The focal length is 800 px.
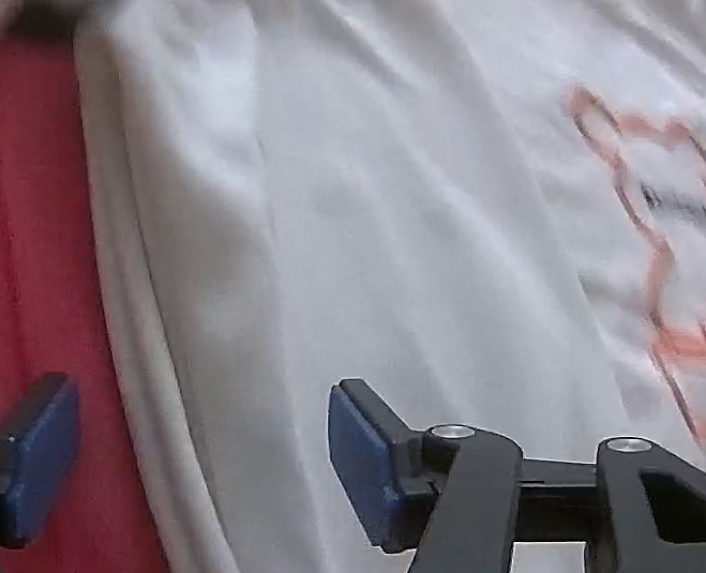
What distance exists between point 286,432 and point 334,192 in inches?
3.28

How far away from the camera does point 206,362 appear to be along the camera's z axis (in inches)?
6.95

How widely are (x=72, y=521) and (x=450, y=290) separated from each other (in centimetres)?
13.1

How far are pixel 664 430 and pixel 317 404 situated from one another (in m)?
0.137

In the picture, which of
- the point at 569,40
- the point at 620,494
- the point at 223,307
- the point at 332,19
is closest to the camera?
the point at 620,494

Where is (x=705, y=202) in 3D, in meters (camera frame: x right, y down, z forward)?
(0.174, -0.037, 0.366)

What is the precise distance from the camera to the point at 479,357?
0.234m

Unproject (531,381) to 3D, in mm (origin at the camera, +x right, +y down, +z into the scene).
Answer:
(55, 29, 240)

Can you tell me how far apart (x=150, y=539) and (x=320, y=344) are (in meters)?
0.069

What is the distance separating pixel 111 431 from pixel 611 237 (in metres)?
0.213

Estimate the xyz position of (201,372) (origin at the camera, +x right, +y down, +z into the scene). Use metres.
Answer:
(-0.033, 0.019, 0.176)

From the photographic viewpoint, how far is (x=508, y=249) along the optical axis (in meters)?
0.264

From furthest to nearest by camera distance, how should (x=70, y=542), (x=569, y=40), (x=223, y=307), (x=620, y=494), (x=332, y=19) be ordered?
(x=569, y=40) → (x=332, y=19) → (x=223, y=307) → (x=70, y=542) → (x=620, y=494)

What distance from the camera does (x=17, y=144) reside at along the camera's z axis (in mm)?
190

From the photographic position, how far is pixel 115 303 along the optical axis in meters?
0.180

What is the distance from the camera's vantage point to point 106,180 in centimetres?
19.2

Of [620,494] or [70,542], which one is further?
[70,542]

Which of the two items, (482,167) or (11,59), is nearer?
(11,59)

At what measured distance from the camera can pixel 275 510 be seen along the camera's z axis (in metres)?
0.173

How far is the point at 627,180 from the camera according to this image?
0.338 meters

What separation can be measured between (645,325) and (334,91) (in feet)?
0.470

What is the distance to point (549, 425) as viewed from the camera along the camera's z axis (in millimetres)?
235

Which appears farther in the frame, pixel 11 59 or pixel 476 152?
pixel 476 152
